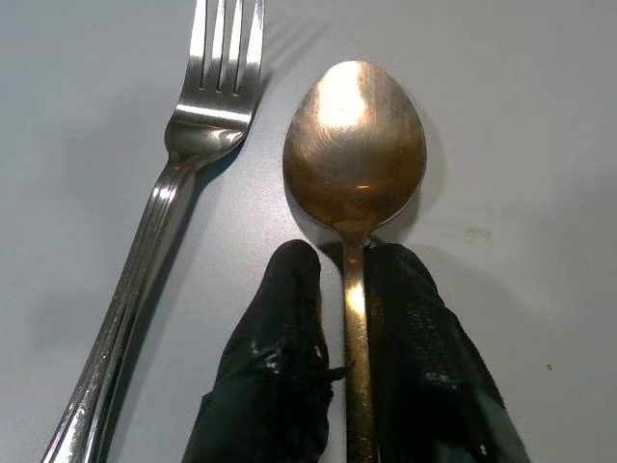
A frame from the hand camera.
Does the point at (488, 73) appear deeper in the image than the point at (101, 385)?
yes
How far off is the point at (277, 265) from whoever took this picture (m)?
0.091 m
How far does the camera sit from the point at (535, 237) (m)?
0.109 m
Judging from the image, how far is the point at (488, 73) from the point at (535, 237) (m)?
0.058 m
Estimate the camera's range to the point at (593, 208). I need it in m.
0.111 m
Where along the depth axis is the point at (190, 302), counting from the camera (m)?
0.104 m
